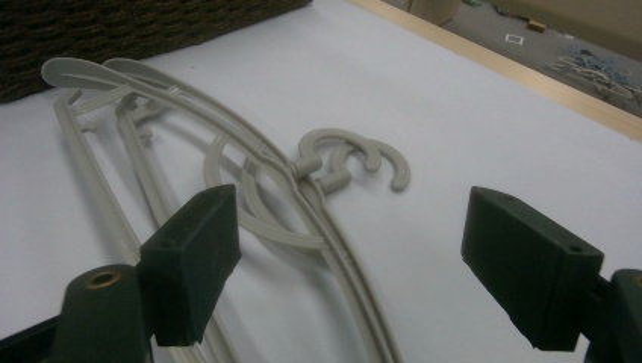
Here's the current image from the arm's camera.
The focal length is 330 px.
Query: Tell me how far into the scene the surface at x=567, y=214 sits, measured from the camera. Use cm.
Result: About 25.4 cm.
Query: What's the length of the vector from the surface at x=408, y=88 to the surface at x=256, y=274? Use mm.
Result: About 251 mm.
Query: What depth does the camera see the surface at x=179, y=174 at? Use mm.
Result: About 247 mm.
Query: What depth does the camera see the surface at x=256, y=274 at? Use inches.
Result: About 8.0 in.
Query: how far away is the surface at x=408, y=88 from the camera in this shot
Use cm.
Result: About 34.7 cm.
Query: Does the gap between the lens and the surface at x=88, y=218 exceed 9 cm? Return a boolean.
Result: True
